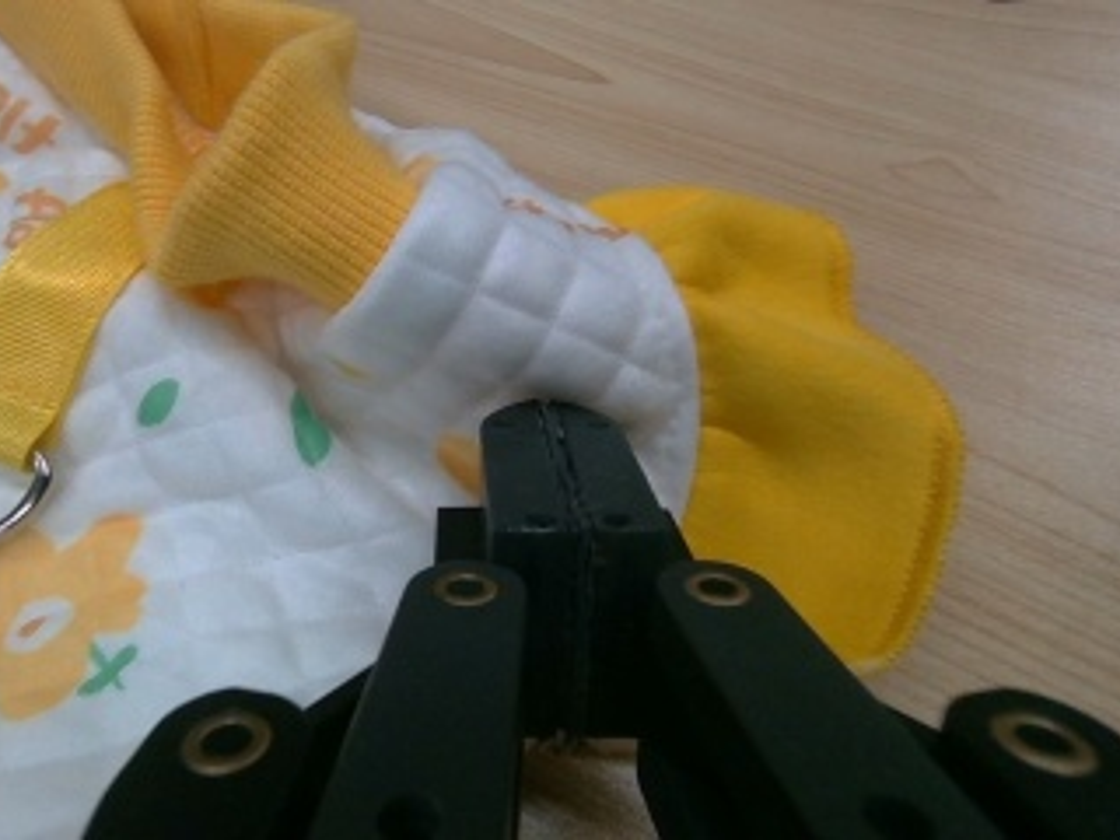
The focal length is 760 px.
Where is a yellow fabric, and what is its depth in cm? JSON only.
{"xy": [831, 442], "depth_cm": 9.8}
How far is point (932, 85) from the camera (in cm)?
17.3
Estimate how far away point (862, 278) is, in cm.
14.1
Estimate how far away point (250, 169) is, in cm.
9.2
